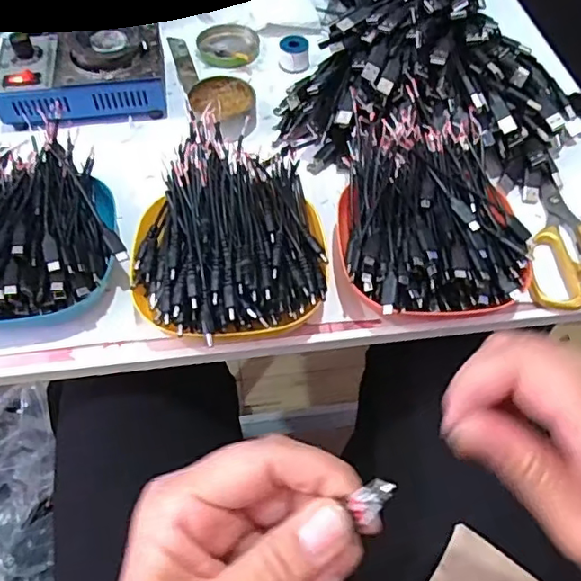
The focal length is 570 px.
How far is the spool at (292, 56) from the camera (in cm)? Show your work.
Edge pixels: (294, 35), (294, 73)
Real span ~ 4.0 cm
Span in the image = 73 - 35 = 38 px
Depth = focal length * real span / span in the image = 570 * 4.0 / 38 = 60.0 cm
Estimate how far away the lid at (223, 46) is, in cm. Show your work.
Edge pixels: (196, 46), (260, 46)
Real span ~ 6.8 cm
Span in the image = 260 - 196 = 64 px
Depth = focal length * real span / span in the image = 570 * 6.8 / 64 = 60.6 cm
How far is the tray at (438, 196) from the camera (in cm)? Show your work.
Edge pixels: (414, 81), (414, 313)
Real span ~ 18.0 cm
Span in the image = 313 - 81 = 232 px
Depth = focal length * real span / span in the image = 570 * 18.0 / 232 = 44.2 cm
